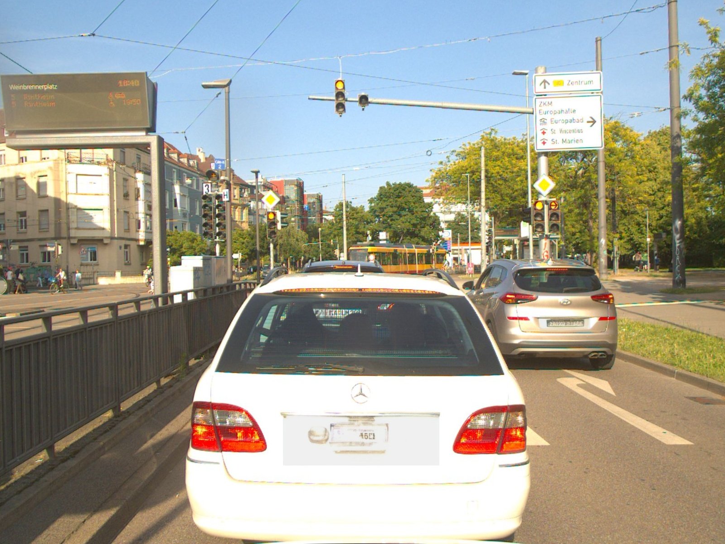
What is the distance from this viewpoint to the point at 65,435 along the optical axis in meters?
5.09

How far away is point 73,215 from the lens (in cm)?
7278

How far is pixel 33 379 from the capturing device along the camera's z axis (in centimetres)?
463

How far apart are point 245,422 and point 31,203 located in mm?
79119

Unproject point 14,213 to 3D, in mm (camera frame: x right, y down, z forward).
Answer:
(-36102, -5801, 75981)

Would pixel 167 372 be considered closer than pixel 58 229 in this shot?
Yes

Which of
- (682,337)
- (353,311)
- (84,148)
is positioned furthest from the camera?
(682,337)

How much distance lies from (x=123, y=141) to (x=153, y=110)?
535 mm

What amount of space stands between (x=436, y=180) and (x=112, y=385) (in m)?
66.2

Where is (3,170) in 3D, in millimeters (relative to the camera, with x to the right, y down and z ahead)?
(-37565, -10122, 76616)

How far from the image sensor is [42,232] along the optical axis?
7414cm

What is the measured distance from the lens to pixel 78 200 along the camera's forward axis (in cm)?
7299

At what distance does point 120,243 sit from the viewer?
76.6 meters

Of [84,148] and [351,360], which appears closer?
[351,360]

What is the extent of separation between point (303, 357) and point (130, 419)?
350cm

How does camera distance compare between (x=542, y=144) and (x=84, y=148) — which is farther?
(x=542, y=144)

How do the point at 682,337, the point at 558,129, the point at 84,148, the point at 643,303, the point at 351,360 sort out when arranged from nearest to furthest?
1. the point at 351,360
2. the point at 84,148
3. the point at 682,337
4. the point at 558,129
5. the point at 643,303

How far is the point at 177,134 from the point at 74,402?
1971cm

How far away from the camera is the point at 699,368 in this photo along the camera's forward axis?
10.1 meters

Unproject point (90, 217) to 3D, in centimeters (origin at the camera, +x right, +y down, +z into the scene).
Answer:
(-2747, -523, 7376)

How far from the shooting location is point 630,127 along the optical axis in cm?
5164

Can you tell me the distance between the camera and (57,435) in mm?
4995

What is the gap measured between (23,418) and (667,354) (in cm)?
1009
